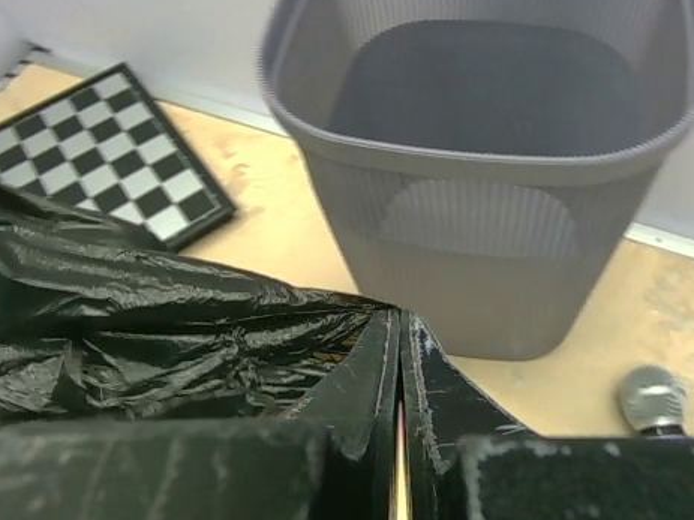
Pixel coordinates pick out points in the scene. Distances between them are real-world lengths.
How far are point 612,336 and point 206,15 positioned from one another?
0.55 meters

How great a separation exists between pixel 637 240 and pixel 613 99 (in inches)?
7.31

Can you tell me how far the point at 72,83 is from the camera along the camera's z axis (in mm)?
822

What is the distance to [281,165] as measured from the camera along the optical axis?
2.253 feet

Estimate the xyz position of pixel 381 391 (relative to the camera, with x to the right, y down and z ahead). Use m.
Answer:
(0.006, 0.021, 0.093)

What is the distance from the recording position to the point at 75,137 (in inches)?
28.86

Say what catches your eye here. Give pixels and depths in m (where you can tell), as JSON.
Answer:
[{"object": "bin", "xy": [492, 95], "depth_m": 0.520}, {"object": "bag", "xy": [123, 319]}]

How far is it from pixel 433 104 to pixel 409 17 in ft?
0.29

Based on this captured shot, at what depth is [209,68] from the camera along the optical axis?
0.74m

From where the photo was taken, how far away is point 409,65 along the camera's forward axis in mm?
500

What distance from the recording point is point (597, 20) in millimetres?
429

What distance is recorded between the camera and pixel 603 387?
1.625 feet

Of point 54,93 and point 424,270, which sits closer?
point 424,270

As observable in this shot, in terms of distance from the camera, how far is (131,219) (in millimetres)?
651

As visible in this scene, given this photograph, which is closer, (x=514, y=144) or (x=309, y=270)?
(x=514, y=144)

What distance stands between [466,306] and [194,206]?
34.3 centimetres

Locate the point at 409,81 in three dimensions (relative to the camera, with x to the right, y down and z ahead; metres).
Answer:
(0.055, -0.156, 0.511)

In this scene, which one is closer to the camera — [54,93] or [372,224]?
[372,224]
